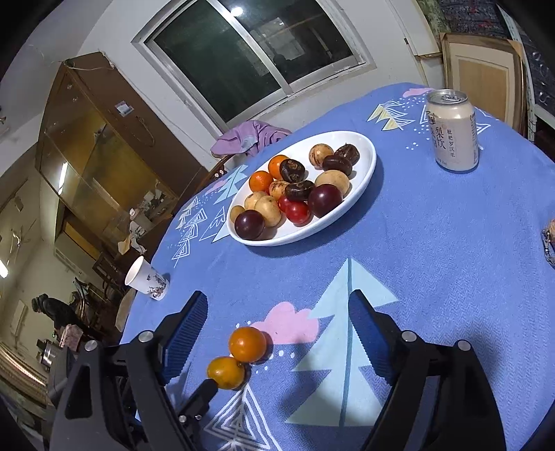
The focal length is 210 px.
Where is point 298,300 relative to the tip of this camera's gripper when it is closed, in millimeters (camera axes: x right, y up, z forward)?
(19, -30, 88)

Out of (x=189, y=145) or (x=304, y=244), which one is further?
(x=189, y=145)

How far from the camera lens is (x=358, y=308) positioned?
0.336ft

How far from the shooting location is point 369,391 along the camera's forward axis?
0.397ft

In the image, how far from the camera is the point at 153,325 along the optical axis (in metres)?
0.348

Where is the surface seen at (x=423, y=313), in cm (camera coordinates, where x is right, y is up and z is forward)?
(11.6, -6.2, 13.5)

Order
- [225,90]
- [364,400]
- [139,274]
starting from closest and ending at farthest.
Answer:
[364,400]
[139,274]
[225,90]

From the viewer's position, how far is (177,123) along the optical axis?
1232 mm

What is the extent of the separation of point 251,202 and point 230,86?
1352 mm

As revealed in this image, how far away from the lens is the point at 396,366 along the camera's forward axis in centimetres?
6.1

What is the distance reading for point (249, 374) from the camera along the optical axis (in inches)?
7.33

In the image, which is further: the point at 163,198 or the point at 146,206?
the point at 146,206

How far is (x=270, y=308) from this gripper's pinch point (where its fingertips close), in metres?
0.110

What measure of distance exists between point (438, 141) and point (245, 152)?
1.083m

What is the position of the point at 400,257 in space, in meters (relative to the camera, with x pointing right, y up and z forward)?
(0.115, -0.020, 0.179)

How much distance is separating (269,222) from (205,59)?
4.877ft

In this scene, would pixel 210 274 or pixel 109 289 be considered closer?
pixel 210 274

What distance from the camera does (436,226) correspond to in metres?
0.172

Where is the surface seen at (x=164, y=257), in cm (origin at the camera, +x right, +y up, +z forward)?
(-31.3, -5.8, 52.3)

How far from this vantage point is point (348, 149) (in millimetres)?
288

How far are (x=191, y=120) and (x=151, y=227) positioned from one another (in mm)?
778

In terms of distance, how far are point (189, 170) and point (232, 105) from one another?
0.562 m

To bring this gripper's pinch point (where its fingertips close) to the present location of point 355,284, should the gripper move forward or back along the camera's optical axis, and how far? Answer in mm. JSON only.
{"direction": "forward", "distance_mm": 63}

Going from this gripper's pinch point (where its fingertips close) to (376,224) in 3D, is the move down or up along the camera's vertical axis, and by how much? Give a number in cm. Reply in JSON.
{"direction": "up", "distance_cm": 5.0}

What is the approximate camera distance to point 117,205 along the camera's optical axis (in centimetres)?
160.8

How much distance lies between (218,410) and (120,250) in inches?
73.86

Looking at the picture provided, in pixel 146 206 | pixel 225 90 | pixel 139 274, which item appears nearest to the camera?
pixel 139 274
